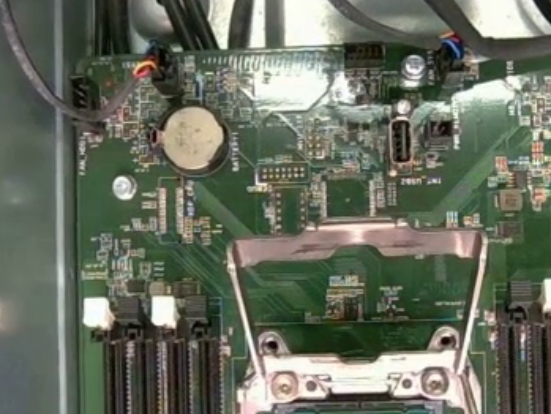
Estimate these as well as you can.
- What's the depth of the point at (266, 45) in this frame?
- 22.6 centimeters, roughly.
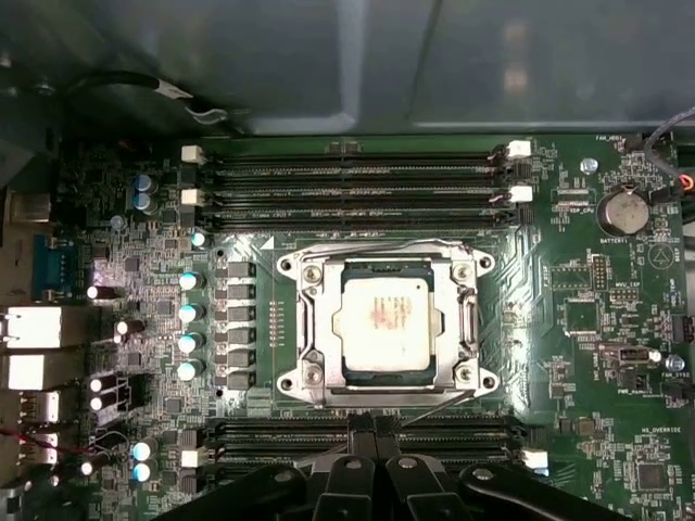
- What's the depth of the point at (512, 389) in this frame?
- 19.9 centimeters, roughly.
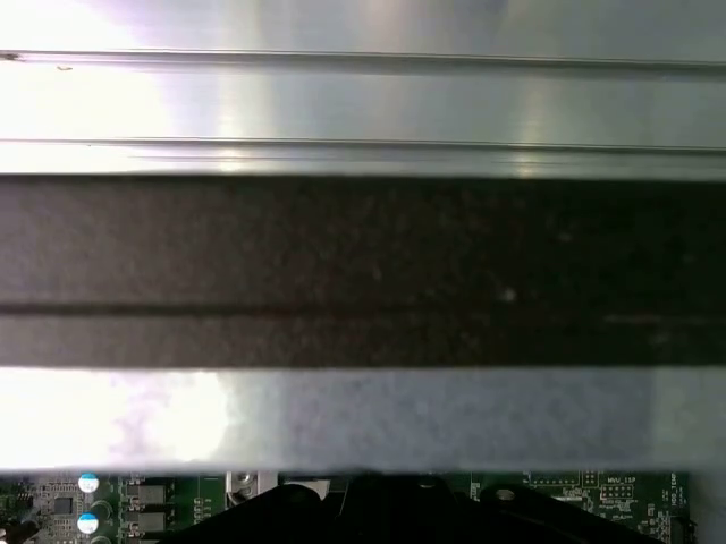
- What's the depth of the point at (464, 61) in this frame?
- 20.1 centimeters, roughly.
